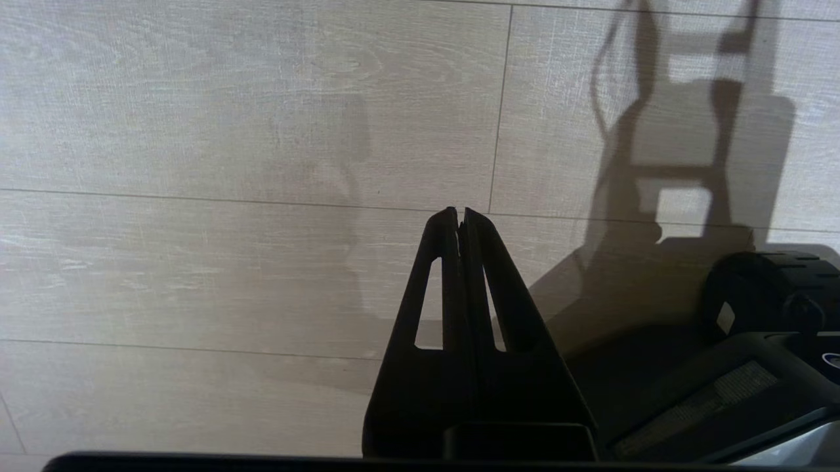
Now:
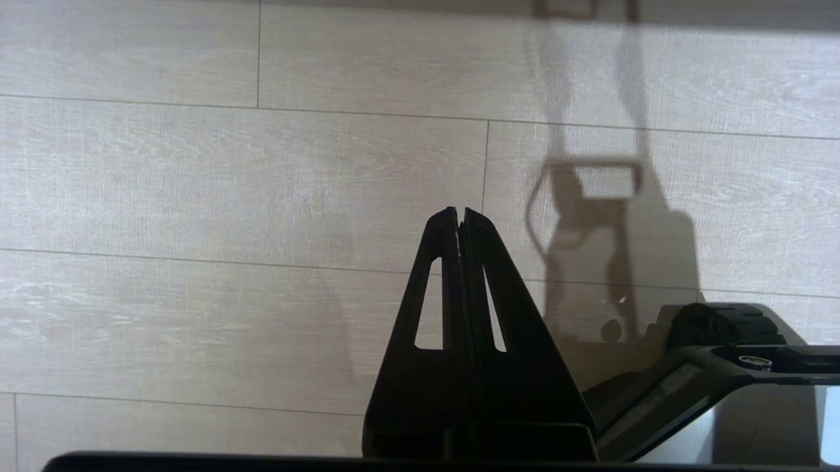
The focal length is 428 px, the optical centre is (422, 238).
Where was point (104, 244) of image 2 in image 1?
[27, 177]
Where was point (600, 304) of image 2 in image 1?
[633, 245]
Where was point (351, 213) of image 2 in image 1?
[330, 136]
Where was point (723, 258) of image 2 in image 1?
[793, 192]
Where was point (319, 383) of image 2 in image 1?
[308, 328]
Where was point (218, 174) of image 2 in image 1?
[151, 85]
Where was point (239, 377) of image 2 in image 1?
[218, 322]
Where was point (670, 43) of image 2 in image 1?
out of view
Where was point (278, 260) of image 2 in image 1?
[245, 196]
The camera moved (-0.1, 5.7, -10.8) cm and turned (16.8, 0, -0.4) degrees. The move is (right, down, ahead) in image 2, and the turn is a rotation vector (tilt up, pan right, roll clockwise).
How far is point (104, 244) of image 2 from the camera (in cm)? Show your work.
In image 1: (27, 177)
Lens distortion: small
Corrected for the turn = (27, 177) rotated by (-16.8, 0, 0.4) degrees = (27, 301)
Shift in x = 27 − 104 = -77 px
Pixels from centre = 27 − 422 = -395 px
Depth = (focal length × move right − pixels from centre × move ahead) / shift = (428 × (-0.1) − (-395) × (-10.8)) / (-77) = (-42.8 − 4266) / (-77) = -4308.8 / (-77) = 56.0 cm
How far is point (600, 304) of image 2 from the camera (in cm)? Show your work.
In image 1: (633, 245)
Lens distortion: small
Corrected for the turn = (633, 245) rotated by (-16.8, 0, 0.4) degrees = (643, 376)
Shift in y = 376 − 304 = 72 px
Pixels from centre = 376 − 238 = 138 px
Depth = (focal length × move down − pixels from centre × move ahead) / shift = (428 × 5.7 − 138 × (-10.8)) / 72 = (2439.6 − (-1490.4)) / 72 = 3930 / 72 = 54.6 cm
